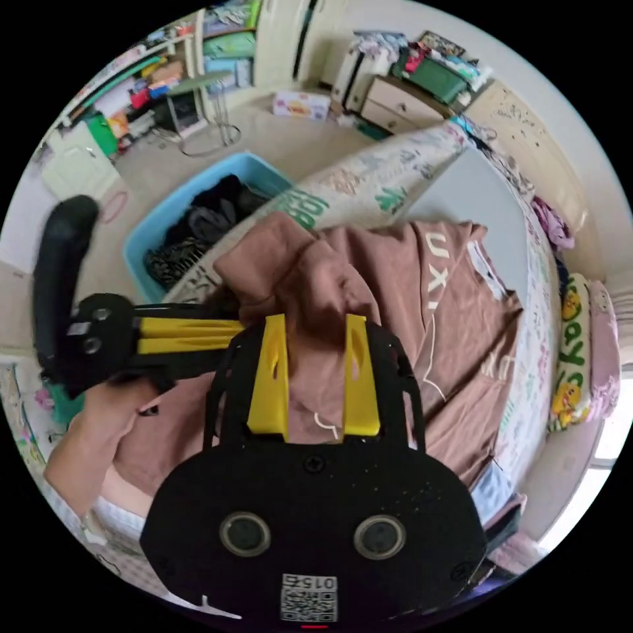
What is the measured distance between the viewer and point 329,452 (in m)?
0.048

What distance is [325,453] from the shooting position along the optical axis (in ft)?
0.158
